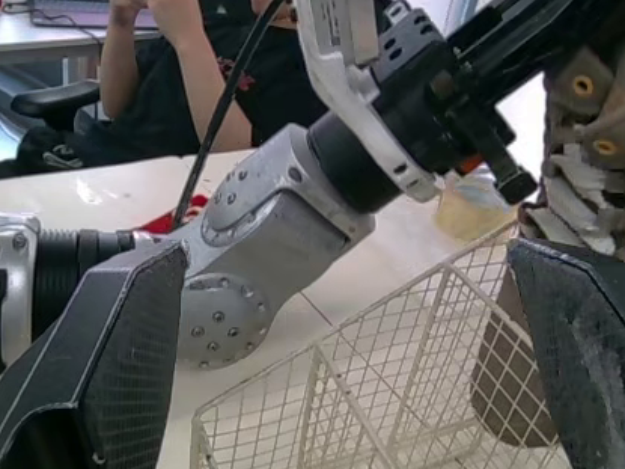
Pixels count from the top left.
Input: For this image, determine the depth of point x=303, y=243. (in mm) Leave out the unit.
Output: 249
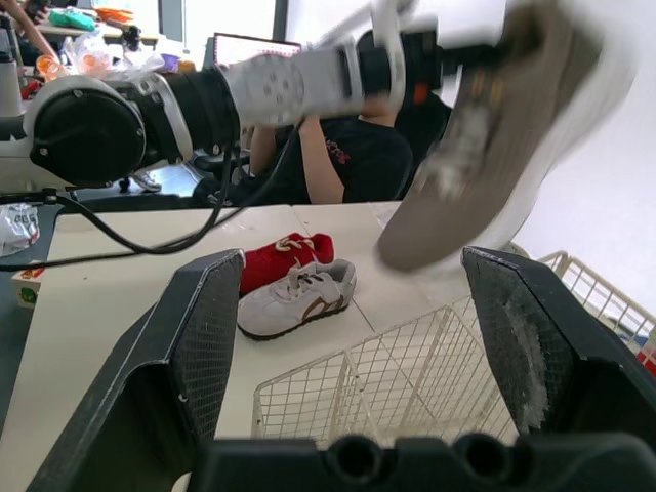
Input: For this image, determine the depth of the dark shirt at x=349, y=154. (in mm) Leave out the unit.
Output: 1027
